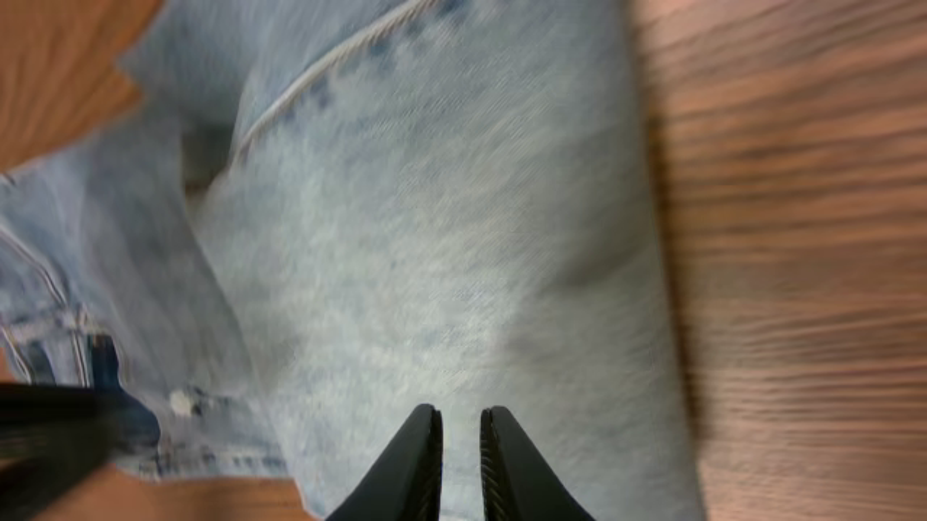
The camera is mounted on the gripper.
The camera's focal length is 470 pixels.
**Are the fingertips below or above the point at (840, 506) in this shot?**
Above.

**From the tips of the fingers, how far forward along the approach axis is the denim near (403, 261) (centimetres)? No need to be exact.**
Roughly 7 cm.

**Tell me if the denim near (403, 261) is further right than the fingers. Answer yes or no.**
no

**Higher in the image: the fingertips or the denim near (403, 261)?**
The denim near (403, 261).

